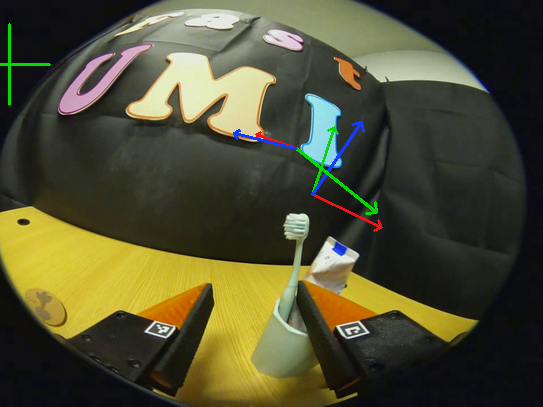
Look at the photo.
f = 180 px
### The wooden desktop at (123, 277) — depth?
0.188 m

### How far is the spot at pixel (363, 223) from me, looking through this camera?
0.613 m

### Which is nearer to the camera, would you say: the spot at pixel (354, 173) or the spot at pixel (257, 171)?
The spot at pixel (257, 171)

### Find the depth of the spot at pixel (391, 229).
0.588 m

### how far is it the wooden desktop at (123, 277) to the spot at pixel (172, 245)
0.187 m

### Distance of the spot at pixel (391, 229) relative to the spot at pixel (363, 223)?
0.125 m

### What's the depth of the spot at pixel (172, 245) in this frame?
0.374 m

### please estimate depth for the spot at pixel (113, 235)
0.310 m

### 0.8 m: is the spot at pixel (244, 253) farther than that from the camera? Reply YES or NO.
NO

